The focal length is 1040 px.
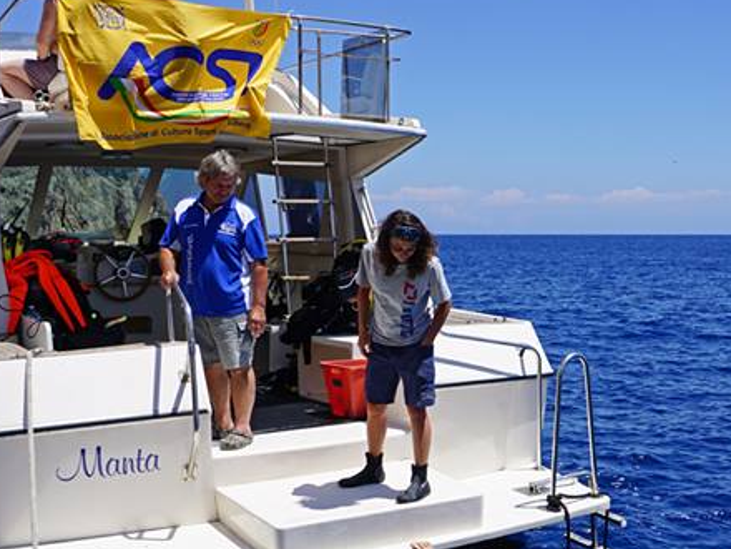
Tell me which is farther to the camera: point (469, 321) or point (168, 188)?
point (168, 188)

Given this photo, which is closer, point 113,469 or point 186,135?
point 113,469

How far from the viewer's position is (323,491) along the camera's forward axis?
643 cm

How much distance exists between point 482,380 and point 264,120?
2587mm

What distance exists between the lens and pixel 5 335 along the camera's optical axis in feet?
25.2

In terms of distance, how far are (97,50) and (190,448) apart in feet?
9.55

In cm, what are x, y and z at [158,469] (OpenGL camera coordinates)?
(-120, -116, -635)

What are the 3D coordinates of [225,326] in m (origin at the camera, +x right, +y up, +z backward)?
(-0.87, -0.34, -6.78)

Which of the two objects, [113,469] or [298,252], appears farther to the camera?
[298,252]

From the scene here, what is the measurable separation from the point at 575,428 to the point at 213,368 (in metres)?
8.13

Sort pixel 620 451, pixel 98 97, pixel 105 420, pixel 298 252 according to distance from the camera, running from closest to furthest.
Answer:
pixel 105 420 < pixel 98 97 < pixel 298 252 < pixel 620 451

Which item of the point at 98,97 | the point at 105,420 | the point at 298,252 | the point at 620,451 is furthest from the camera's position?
the point at 620,451

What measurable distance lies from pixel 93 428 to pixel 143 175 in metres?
4.99

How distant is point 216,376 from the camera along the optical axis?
270 inches

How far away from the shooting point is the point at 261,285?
675 cm

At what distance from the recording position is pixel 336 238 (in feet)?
32.1

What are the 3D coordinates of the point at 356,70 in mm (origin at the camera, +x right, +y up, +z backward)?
(-56, 1716, -8974)

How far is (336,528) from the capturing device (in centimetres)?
579

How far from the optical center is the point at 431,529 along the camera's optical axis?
19.8 feet

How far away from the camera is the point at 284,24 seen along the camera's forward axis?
8.26m

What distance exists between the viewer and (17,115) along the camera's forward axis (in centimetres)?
746

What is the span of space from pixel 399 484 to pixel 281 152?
172 inches

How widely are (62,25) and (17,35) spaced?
4.62 ft
